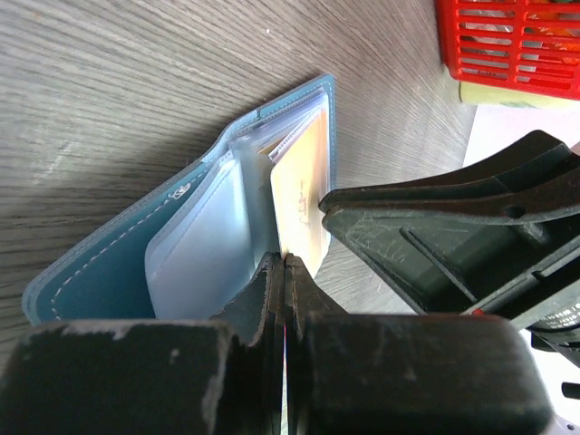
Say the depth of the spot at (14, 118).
3.1 in

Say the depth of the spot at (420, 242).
6.4 in

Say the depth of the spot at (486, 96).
17.7 in

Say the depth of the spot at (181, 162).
4.7 in

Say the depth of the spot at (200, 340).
1.3 in

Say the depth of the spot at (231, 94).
5.2 in

